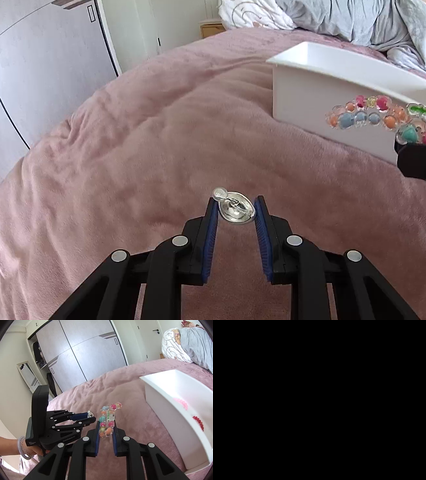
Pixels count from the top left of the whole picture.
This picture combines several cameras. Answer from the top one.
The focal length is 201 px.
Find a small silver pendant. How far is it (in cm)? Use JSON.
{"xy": [234, 211], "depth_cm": 11.1}
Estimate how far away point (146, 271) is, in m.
0.064
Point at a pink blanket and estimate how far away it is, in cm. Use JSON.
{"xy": [133, 163], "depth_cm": 22.8}
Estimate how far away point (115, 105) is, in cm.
29.8
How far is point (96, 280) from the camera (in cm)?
4.9
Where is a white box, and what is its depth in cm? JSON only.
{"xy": [299, 94], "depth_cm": 24.4}
